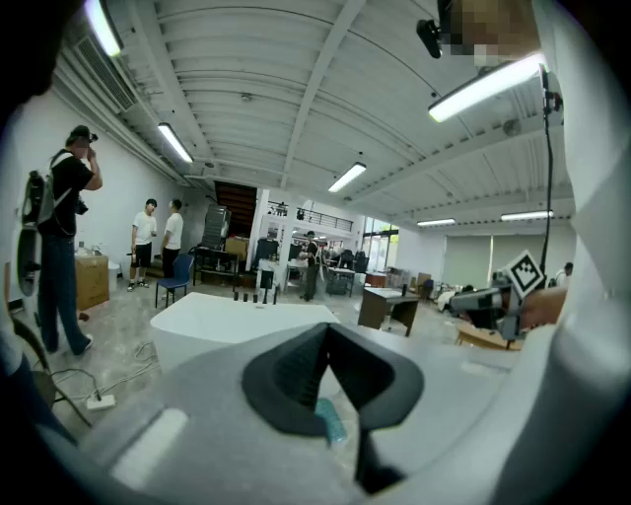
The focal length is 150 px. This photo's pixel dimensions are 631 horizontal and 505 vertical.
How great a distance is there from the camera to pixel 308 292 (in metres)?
3.389

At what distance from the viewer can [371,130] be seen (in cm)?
158.9

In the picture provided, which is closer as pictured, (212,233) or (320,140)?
(320,140)

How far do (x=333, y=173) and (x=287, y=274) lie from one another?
8.841ft

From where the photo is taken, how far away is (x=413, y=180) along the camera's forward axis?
2.558 meters

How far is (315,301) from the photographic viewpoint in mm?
3445

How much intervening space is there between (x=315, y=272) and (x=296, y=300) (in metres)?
0.776

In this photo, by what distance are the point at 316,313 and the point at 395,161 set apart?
2.577m

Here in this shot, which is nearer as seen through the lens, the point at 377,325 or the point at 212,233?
the point at 377,325

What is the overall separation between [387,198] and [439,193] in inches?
51.85

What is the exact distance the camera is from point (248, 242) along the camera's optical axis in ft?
12.449

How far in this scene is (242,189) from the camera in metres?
3.914

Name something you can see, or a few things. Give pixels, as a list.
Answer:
- mat [329, 421]

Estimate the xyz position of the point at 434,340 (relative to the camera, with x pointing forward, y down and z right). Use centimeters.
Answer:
(193.5, 156.9, 192.0)

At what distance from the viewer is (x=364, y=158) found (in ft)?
7.342

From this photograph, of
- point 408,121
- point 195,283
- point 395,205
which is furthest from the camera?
point 395,205

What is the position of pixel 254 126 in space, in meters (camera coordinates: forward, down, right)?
(1.728, -1.835, -1.003)

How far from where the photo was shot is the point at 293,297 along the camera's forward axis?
3.427 metres
